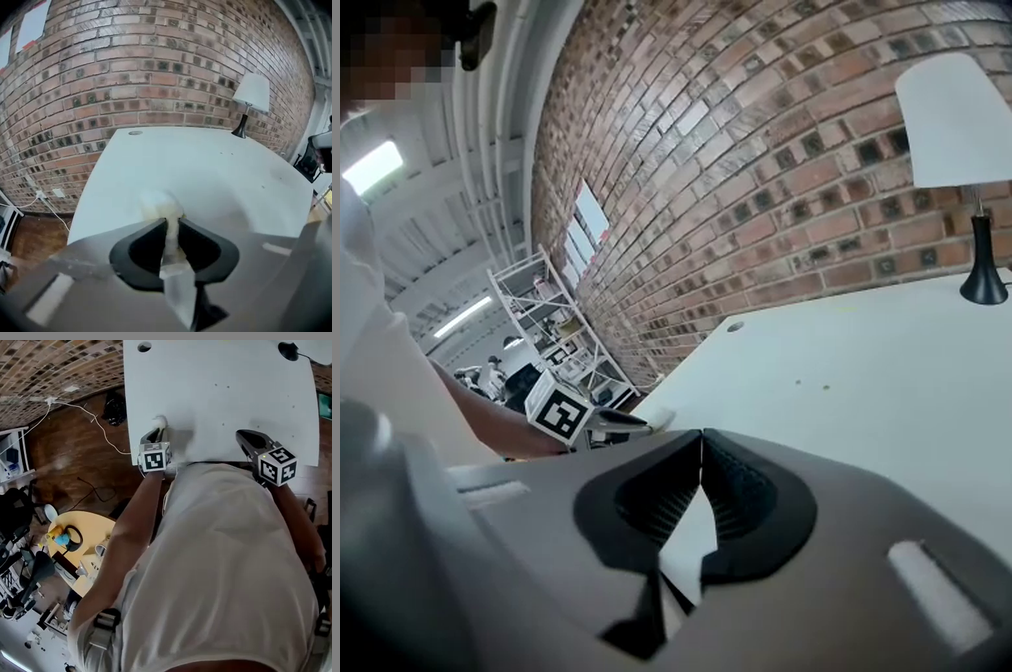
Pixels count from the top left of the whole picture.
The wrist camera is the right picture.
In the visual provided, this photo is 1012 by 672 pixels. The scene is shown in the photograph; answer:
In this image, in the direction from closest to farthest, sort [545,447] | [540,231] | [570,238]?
1. [545,447]
2. [570,238]
3. [540,231]

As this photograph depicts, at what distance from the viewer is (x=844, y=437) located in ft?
0.506

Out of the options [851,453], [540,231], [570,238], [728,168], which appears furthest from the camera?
[540,231]

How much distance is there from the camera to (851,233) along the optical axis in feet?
0.994

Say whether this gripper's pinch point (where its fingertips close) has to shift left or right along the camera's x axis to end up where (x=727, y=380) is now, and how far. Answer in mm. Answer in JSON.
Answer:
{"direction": "right", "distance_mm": 95}

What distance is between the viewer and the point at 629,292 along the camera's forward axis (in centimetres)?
113.2

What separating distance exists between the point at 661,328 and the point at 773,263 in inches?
29.30

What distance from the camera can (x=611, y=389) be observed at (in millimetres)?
2449

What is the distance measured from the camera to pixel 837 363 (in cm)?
24.0

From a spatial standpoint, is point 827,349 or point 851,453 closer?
point 851,453

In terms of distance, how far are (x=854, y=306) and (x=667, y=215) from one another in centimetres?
62.9

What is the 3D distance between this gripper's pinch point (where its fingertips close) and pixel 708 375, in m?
0.338

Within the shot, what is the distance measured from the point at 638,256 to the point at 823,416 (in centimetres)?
90.2

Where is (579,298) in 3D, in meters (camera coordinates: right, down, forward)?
(-0.980, -0.373, 1.919)

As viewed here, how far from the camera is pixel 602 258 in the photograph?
113.5 centimetres

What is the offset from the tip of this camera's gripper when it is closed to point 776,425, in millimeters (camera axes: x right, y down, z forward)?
(123, 68, 119)

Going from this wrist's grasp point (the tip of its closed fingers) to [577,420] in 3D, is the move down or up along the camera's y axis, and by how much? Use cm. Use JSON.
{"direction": "down", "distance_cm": 6.1}

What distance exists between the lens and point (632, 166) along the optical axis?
59.4 centimetres

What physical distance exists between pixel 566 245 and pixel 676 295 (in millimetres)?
1197

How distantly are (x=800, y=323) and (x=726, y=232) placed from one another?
33.6cm

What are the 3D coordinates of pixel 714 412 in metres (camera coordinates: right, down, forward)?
(0.064, 0.132, 0.320)

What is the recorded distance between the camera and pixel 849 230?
301 mm

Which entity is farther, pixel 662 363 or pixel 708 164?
pixel 662 363

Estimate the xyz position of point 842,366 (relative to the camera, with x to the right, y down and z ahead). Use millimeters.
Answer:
(245, 45, 233)

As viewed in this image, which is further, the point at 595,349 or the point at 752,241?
the point at 595,349

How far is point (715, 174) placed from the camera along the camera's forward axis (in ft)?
1.431

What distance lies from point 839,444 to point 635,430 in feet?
0.956
